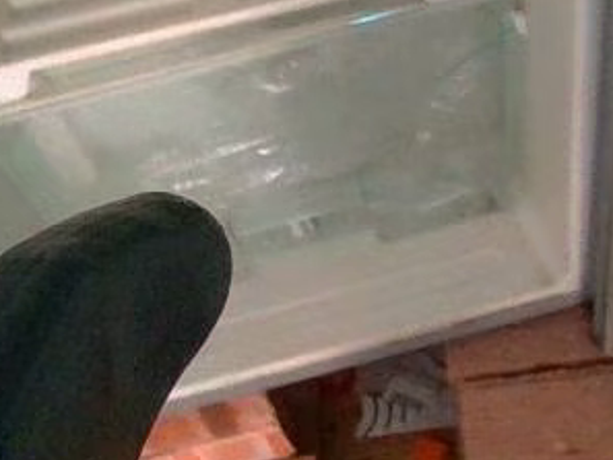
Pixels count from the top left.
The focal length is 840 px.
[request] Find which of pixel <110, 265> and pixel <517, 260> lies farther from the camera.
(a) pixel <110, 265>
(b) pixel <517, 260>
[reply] (b) pixel <517, 260>
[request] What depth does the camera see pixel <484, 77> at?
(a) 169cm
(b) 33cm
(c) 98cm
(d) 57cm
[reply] (d) 57cm
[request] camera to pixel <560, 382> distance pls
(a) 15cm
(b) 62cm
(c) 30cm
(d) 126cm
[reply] (b) 62cm
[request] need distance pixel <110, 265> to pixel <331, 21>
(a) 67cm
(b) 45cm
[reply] (b) 45cm
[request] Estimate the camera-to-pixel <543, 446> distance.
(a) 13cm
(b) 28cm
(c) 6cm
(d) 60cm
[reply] (d) 60cm
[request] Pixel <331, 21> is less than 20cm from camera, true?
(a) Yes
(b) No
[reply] (b) No
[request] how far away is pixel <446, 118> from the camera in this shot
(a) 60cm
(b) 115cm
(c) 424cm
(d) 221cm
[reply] (a) 60cm
